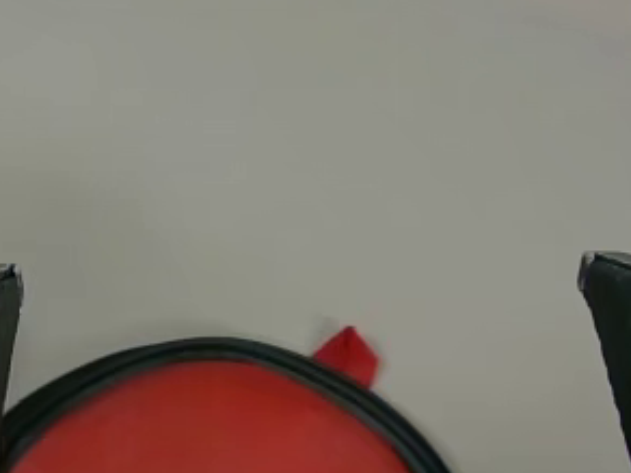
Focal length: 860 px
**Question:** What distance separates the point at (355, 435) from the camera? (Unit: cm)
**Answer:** 26.4 centimetres.

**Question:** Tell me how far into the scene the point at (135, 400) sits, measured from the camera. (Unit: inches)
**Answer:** 10.4 inches.

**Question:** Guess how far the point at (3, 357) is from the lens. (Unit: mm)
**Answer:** 93 millimetres.

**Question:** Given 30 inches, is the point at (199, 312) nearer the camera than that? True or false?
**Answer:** True.

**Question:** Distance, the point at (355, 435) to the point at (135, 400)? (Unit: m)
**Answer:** 0.068 metres.

